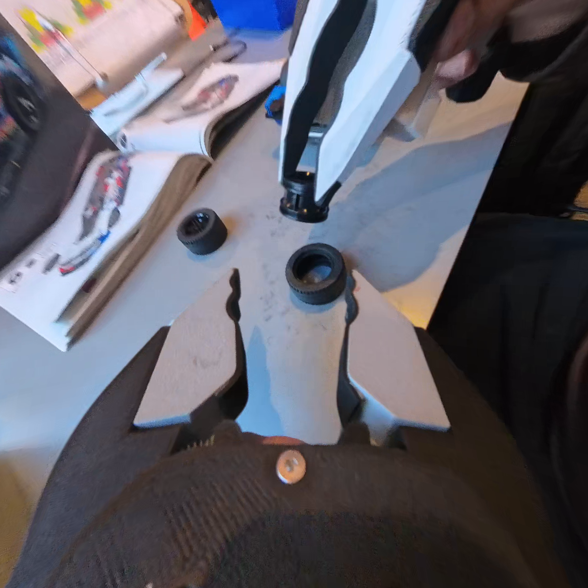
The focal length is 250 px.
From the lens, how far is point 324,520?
0.04m

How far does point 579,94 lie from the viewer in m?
0.55

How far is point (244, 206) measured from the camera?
26.5cm

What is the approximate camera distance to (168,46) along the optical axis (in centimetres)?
45.6

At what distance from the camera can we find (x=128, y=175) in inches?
12.16

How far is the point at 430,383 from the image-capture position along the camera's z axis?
0.07 metres

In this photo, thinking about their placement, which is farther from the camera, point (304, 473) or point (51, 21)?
point (51, 21)

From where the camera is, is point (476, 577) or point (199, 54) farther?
point (199, 54)

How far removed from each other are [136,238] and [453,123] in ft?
1.10

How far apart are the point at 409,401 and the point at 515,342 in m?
0.23

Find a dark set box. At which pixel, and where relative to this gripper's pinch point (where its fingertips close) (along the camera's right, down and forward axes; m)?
(32, 127), offset (-0.333, -0.197, 0.162)

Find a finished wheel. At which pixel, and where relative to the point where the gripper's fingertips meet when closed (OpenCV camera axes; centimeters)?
[202,230], offset (-8.8, -4.6, 8.4)

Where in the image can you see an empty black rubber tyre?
[315, 277]

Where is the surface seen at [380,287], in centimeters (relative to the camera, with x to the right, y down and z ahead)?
(6.2, -0.5, 17.8)

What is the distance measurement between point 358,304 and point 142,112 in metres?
0.63

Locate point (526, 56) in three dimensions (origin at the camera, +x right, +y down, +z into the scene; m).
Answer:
(0.141, -0.144, 0.150)

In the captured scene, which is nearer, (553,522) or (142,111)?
(553,522)

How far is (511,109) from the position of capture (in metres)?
0.22

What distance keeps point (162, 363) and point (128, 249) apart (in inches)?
9.21

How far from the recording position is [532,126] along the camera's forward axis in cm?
61.0
